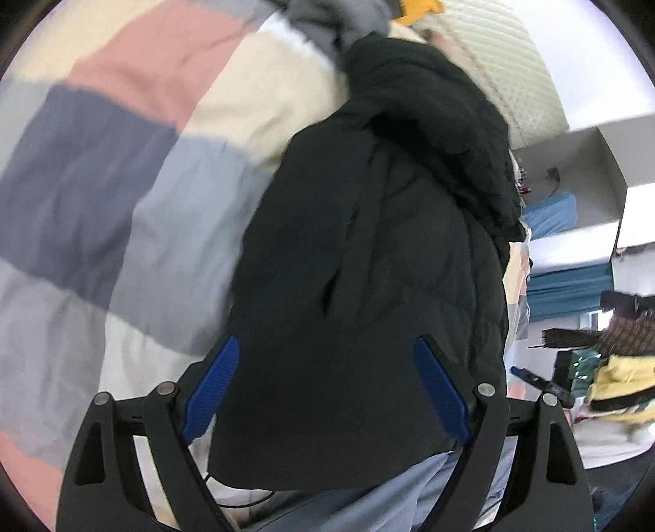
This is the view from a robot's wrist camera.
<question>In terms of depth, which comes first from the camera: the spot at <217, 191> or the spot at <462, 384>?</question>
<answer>the spot at <462, 384></answer>
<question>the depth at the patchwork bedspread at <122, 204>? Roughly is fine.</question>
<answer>0.11 m</answer>
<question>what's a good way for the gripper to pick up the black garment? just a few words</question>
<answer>pinch a fold of fabric and lift gently</answer>
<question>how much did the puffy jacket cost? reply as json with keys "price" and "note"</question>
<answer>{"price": null, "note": "can't tell the price from the photo"}</answer>
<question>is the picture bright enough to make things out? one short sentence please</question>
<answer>yes, the scene is well lit and most things are easy to see.</answer>
